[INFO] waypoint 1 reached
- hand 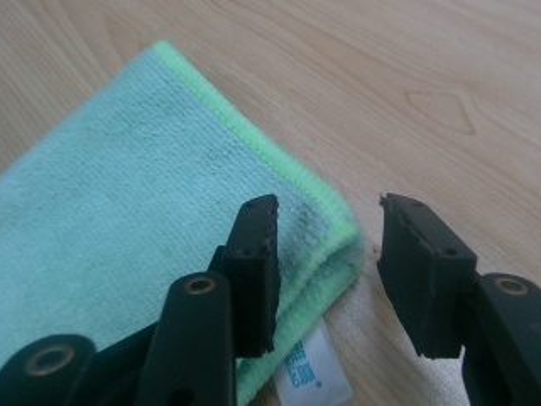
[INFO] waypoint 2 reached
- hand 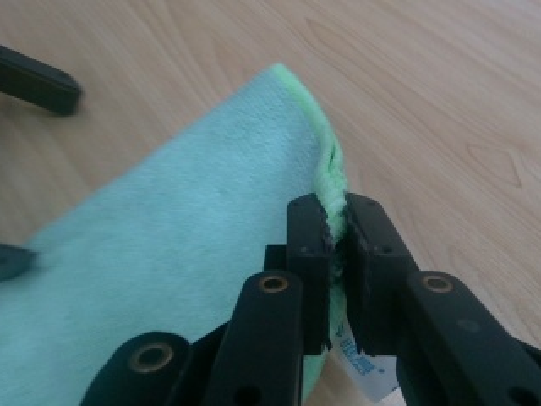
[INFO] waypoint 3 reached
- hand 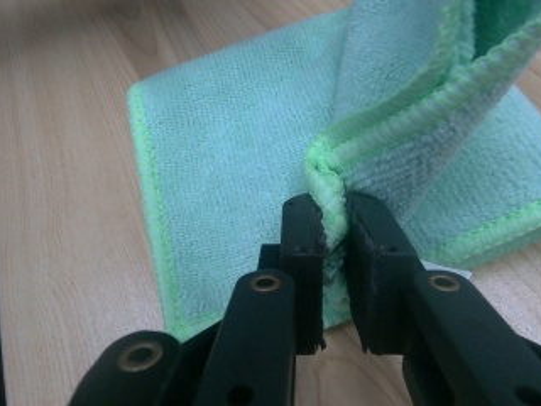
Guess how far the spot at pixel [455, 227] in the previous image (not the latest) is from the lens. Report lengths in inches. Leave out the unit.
6.2
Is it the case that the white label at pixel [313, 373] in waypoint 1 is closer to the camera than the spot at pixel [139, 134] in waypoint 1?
yes
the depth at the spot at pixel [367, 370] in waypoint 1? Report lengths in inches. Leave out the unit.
4.3
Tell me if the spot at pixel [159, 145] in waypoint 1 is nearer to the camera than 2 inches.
no
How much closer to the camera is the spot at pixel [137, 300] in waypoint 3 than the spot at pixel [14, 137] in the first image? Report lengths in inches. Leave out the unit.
1.5
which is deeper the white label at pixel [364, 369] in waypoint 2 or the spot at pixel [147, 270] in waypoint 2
spot at pixel [147, 270] in waypoint 2
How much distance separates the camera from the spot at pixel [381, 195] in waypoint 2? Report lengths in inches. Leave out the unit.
6.7
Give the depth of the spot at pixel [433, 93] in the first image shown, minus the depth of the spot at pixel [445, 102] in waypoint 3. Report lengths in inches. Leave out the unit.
2.6
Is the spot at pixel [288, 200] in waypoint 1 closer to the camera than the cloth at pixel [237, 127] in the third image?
yes
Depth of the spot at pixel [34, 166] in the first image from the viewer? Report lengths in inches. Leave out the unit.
5.0
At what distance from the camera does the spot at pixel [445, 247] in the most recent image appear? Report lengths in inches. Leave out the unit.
3.5
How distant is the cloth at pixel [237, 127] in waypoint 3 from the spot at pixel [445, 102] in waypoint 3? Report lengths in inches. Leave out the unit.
3.5
